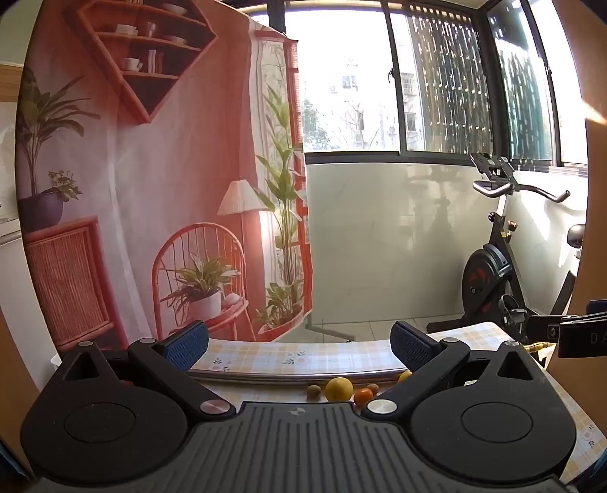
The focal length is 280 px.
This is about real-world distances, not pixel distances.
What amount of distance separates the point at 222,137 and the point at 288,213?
497 millimetres

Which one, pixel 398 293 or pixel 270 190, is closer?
pixel 270 190

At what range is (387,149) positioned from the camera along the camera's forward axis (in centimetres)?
161.0

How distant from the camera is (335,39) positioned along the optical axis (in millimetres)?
1416

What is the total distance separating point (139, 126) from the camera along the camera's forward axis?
649 mm

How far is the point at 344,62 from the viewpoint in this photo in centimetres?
145.7

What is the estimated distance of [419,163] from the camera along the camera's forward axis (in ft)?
4.936

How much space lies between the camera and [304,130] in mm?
1590

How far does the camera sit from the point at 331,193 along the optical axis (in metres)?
1.563

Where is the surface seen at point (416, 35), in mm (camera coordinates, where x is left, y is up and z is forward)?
(-826, 1548, 1405)

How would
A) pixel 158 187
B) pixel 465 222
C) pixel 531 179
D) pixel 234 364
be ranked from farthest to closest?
pixel 465 222 → pixel 531 179 → pixel 158 187 → pixel 234 364

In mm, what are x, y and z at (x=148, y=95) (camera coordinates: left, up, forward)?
(437, 469, 645)

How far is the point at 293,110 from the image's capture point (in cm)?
125.9

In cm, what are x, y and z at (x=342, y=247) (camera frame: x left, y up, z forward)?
(-25.7, 5.6, 163.2)

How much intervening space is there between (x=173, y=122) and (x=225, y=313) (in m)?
0.690

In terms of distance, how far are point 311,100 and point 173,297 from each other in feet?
4.478

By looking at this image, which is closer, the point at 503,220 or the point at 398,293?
the point at 503,220

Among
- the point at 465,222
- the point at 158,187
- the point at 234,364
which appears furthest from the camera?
the point at 465,222

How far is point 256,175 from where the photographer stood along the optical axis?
1.096m

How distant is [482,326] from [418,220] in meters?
0.984

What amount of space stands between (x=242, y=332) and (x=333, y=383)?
0.661 metres

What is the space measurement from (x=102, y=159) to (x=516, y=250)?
1812 millimetres

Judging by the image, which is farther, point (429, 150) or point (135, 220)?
point (429, 150)
